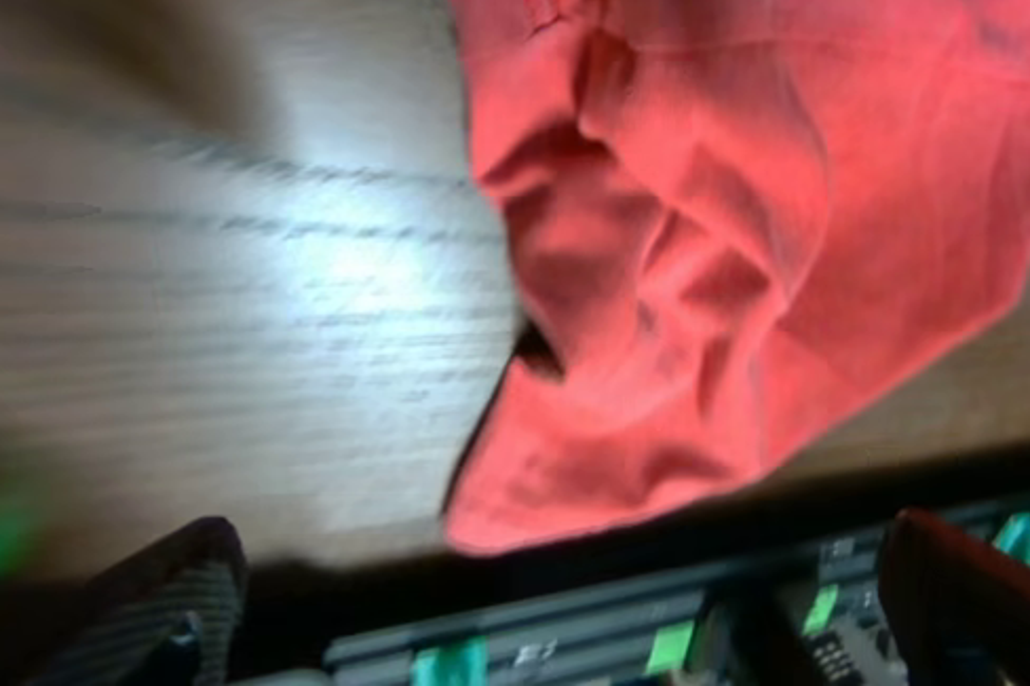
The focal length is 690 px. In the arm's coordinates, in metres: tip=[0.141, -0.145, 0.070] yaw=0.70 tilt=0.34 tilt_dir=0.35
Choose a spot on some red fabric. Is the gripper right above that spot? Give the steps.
Red fabric: pixel (807, 115)
Going straight down, the gripper lands at: (448, 266)
Offset right in the image ~ 0.087 m
Offset up in the image ~ 0.032 m
Image right, in the arm's axes = (cos(yaw), sin(yaw)) = (cos(0.70), sin(0.70)) = (0.765, 0.644)
Image up, in the arm's axes = (-sin(yaw), cos(yaw)) = (-0.644, 0.765)
Move = offset right * image right + offset up * image up = 0.087 * (0.765, 0.644) + 0.032 * (-0.644, 0.765) = (0.046, 0.081) m
New position = tip + move = (0.141, -0.145) + (0.046, 0.081) = (0.187, -0.064) m
Distance to move = sqrt(0.046**2 + 0.081**2) = 0.093 m
Lined up (within 0.02 m)? 0.093 >= 0.02, so no
